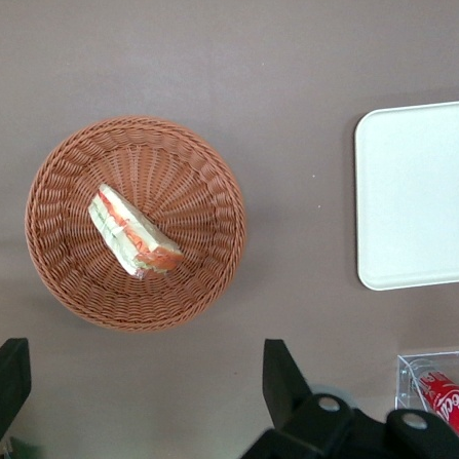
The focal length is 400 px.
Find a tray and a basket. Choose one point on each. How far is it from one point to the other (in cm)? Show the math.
Tray: at (433, 191), depth ≈ 57.6 cm
Basket: at (197, 171), depth ≈ 55.4 cm
Offset in the image plane ≈ 34.6 cm
Depth offset = 57.6 − 55.4 = 2.2 cm
Straight-line distance = √(offset in the image plane² + depth offset²) = √(34.6² + 2.2²) = 34.7 cm
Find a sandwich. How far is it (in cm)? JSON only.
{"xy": [130, 230], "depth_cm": 48.1}
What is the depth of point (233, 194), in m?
0.521
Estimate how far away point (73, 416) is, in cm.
64.5
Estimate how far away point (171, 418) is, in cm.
64.7
